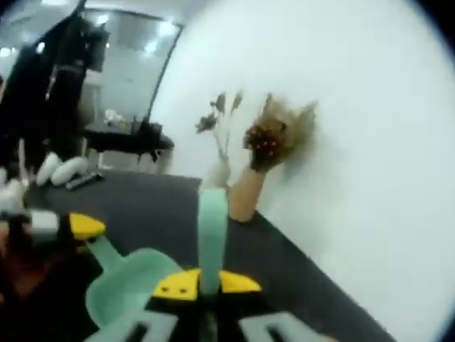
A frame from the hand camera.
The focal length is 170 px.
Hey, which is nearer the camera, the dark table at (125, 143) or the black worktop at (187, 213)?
the black worktop
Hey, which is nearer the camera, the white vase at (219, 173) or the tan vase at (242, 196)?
the tan vase
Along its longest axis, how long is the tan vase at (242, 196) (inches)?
5.3 inches
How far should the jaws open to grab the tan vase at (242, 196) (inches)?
3.2 inches
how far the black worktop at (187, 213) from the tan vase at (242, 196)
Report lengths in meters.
0.141 meters
